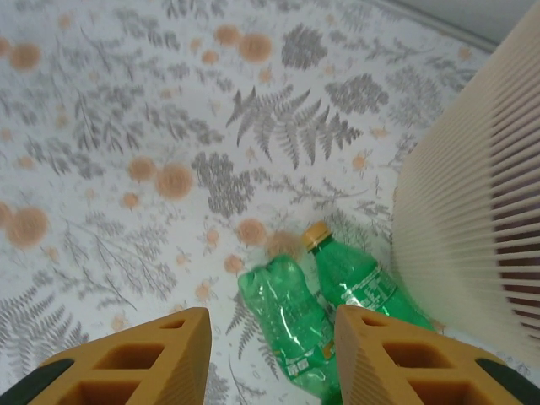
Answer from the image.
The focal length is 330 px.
> How much distance separates the camera from the surface at (x=398, y=280)?
~33.1 centimeters
> How far does the bottles near (x=291, y=316) lie from the point of view of this shot?
~29.3 centimeters
> Of the surface at (x=483, y=240) and the surface at (x=8, y=285), which lies nearer to the camera?
the surface at (x=483, y=240)
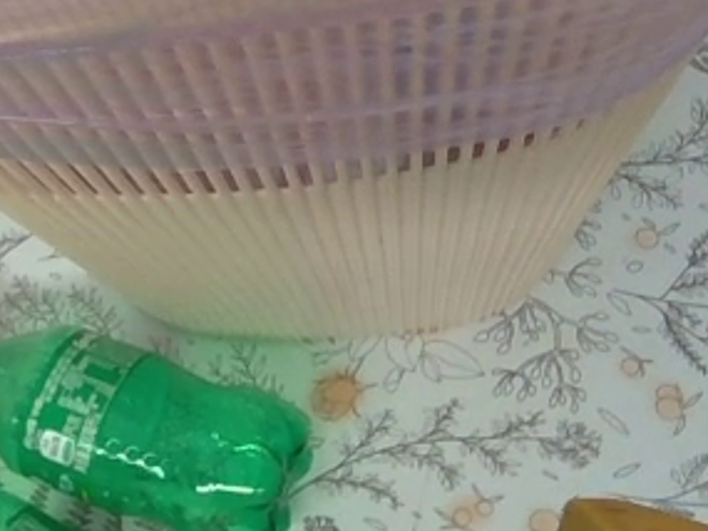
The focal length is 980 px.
> How much distance separates the camera from the bin near (x=262, y=174)?
~20.7 centimeters
> How far does the surface at (x=147, y=224) lie from the point of view of this shot?
~24.1 centimeters
> Of the surface at (x=550, y=499) and the surface at (x=480, y=100), which lies nearer to the camera?
the surface at (x=480, y=100)
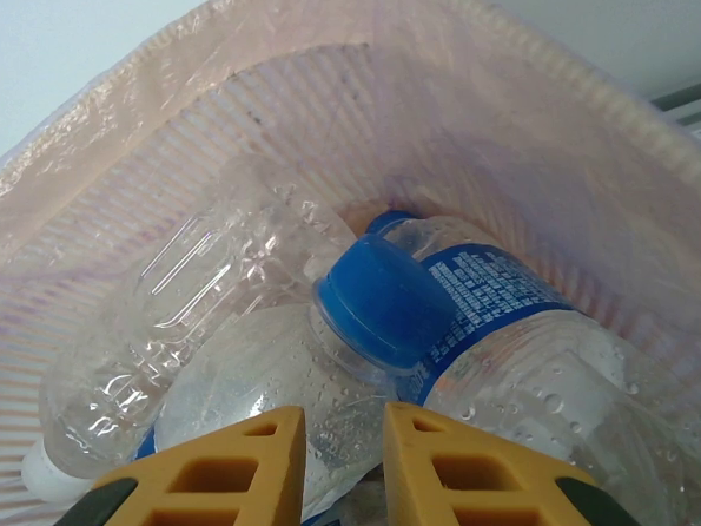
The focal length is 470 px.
> How much distance separates the camera from the blue cap near (x=382, y=295)?
~10.8 centimeters
> How far does the surface at (x=690, y=58) lie from the point of view of this shot?
~35.2 centimeters
> Of the surface at (x=250, y=374) and the surface at (x=621, y=195), which lies nearer to the camera?
the surface at (x=621, y=195)
